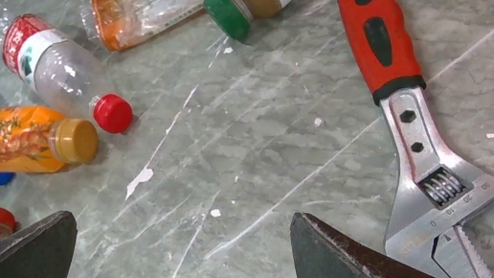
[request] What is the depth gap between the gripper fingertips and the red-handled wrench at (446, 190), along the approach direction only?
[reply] The red-handled wrench at (446, 190): 4.8 centimetres.
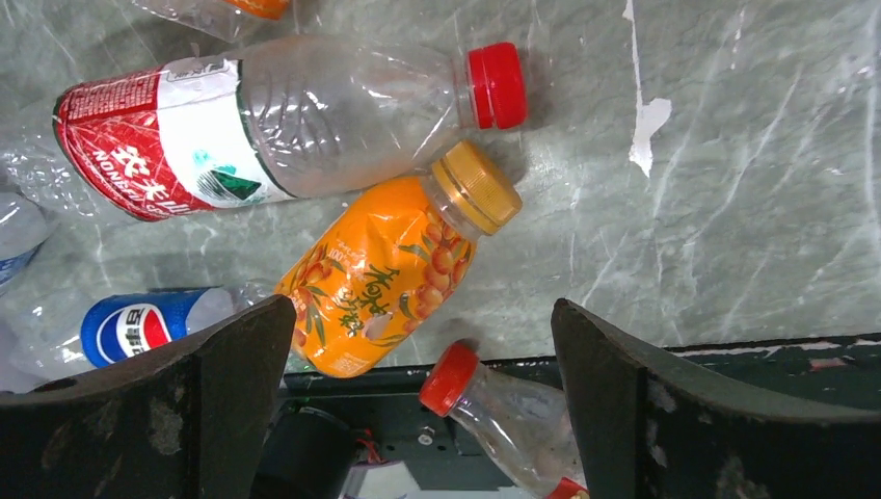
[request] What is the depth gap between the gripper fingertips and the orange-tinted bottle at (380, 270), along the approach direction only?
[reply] The orange-tinted bottle at (380, 270): 2.9 centimetres.
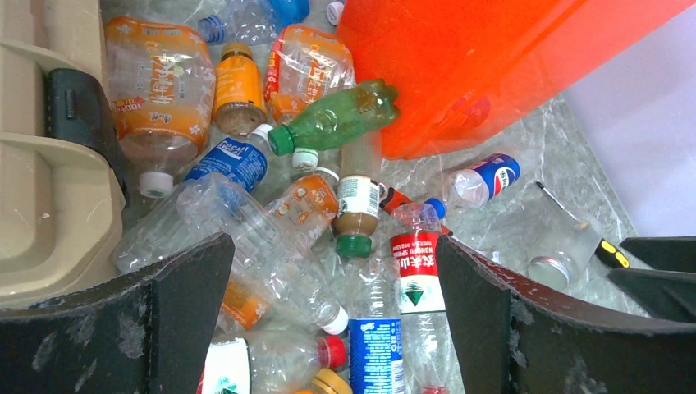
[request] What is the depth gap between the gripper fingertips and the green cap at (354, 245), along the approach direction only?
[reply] The green cap at (354, 245): 13.1 centimetres.
